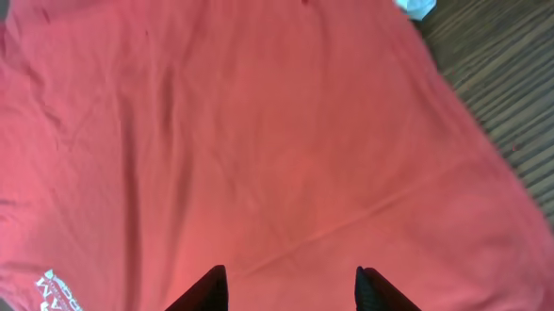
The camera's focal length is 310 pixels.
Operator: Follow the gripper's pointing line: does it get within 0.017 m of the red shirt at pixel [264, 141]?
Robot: No.
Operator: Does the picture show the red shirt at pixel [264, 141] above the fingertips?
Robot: Yes.
